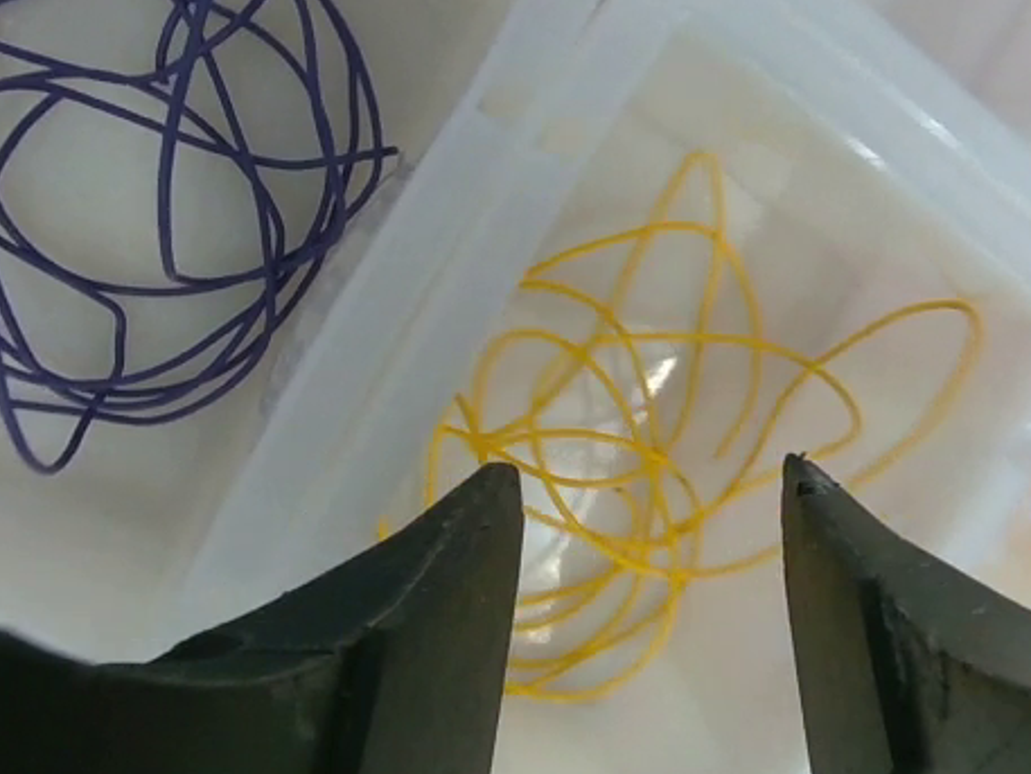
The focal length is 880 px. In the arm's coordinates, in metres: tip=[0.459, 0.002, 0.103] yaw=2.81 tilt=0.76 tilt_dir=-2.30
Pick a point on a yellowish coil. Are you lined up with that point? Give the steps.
Yellowish coil: pixel (648, 556)
Where the gripper would land if lowered vertically: (547, 395)
Error right in the image ≈ 0.027 m
Error up in the image ≈ -0.047 m
Image right, in the arm's axes = (cos(yaw), sin(yaw)) = (cos(2.81), sin(2.81)) = (-0.946, 0.326)
Image up, in the arm's axes = (-sin(yaw), cos(yaw)) = (-0.326, -0.946)
Move = error right * image right + error up * image up = 0.027 * (-0.946, 0.326) + (-0.047) * (-0.326, -0.946) = (-0.010, 0.053) m
Goal = tip + move = (0.459, 0.002) + (-0.010, 0.053) = (0.449, 0.055) m
Distance to move = sqrt((-0.010)^2 + 0.053^2) = 0.054 m
Lined up (within 0.02 m)? 0.054 >= 0.02, so no
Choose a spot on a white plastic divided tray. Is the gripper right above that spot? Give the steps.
White plastic divided tray: pixel (971, 59)
Where the gripper would land if lowered vertically: (547, 395)
Error right in the image ≈ 0.117 m
Error up in the image ≈ 0.084 m
Image right, in the arm's axes = (cos(yaw), sin(yaw)) = (cos(2.81), sin(2.81)) = (-0.946, 0.326)
Image up, in the arm's axes = (-sin(yaw), cos(yaw)) = (-0.326, -0.946)
Move = error right * image right + error up * image up = 0.117 * (-0.946, 0.326) + 0.084 * (-0.326, -0.946) = (-0.138, -0.041) m
Goal = tip + move = (0.459, 0.002) + (-0.138, -0.041) = (0.321, -0.039) m
Distance to move = sqrt((-0.138)^2 + (-0.041)^2) = 0.144 m
Lined up (within 0.02 m)? 0.144 >= 0.02, so no
